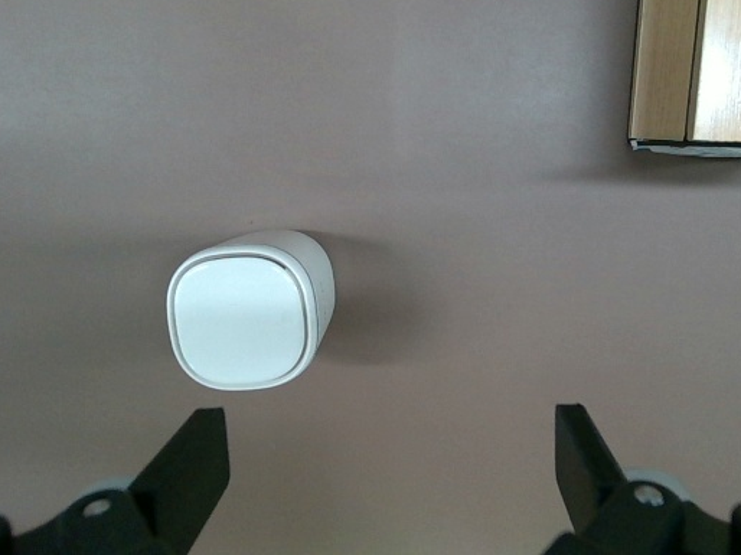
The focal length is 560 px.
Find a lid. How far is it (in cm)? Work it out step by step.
Location: (241, 332)
Opposite edges: (171, 324), (309, 319)
Size in pixels = √((309 − 171)² + (324 − 319)²) = 138 px
True size ≈ 12.4 cm
Distance from the camera = focal length × true size ÷ size in pixels = 560 × 12.4 ÷ 138 = 50.3 cm
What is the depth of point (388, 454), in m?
0.646
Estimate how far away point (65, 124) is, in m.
0.603
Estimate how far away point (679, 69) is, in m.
0.476
